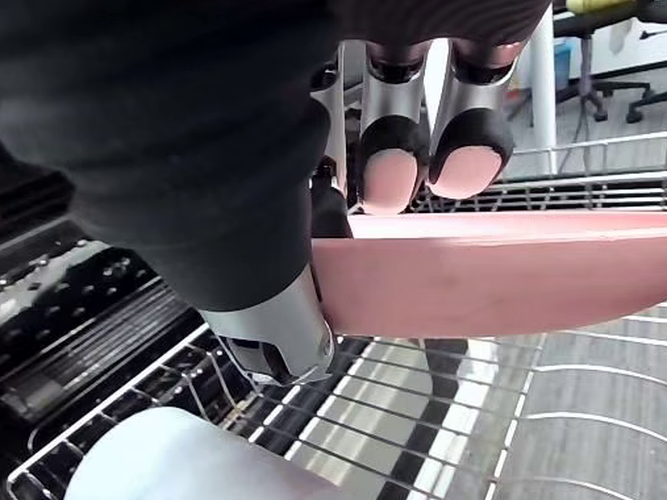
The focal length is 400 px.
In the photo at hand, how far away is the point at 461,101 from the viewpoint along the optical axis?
12.4 centimetres

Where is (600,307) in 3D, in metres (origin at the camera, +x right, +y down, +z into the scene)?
(0.068, 0.015, 0.102)

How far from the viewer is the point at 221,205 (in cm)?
5.8

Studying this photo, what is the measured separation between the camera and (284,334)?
89 mm

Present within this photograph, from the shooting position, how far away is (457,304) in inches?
3.81

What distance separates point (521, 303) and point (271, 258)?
6.6cm

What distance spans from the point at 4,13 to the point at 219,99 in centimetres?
2.2

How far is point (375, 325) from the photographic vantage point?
103 mm

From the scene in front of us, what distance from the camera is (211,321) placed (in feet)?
0.29

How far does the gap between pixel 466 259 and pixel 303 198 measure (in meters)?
0.04

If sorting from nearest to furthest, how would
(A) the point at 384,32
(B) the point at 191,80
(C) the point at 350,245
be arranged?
(B) the point at 191,80
(A) the point at 384,32
(C) the point at 350,245

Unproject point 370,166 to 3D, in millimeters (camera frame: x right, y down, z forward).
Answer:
(13, -30, 144)

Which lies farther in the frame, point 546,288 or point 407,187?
point 407,187

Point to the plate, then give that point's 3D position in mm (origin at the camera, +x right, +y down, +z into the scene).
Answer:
(532, 275), at (46, 6, 94)

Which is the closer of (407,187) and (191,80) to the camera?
(191,80)

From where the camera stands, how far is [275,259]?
0.235 feet

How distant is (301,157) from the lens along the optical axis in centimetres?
6.1

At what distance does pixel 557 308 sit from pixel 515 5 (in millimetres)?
70
